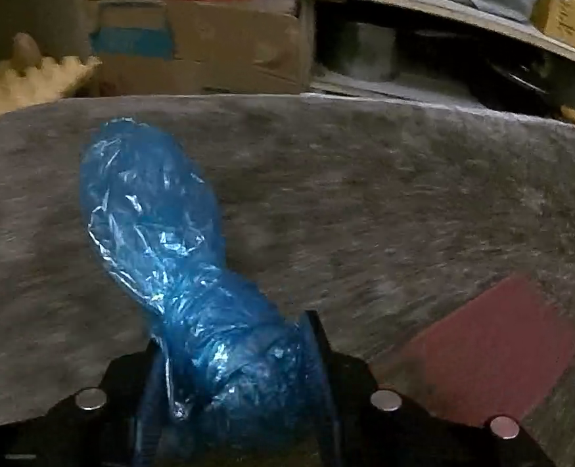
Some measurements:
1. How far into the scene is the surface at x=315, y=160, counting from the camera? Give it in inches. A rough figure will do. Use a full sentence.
The surface at x=315, y=160 has a depth from the camera of 11 in.
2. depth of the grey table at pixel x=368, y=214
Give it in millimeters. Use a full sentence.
The grey table at pixel x=368, y=214 appears at a camera distance of 241 mm.
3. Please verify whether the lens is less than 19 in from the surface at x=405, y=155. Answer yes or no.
yes
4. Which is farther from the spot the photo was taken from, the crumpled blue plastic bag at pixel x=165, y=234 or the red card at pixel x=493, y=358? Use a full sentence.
Of the crumpled blue plastic bag at pixel x=165, y=234 and the red card at pixel x=493, y=358, the camera is farther from the red card.
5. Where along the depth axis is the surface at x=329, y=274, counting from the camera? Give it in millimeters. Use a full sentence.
The surface at x=329, y=274 has a depth from the camera of 207 mm.
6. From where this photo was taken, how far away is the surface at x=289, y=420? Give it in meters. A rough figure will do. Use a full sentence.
The camera is separated from the surface at x=289, y=420 by 0.10 m.
